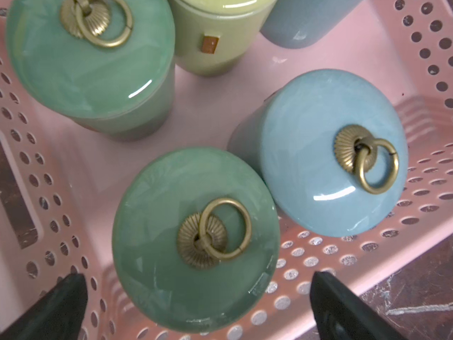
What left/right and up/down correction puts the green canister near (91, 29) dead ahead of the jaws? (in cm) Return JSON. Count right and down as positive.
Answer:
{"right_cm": -4.7, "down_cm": -8.4}
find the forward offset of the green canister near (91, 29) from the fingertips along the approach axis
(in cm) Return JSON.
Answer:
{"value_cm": 5.2}
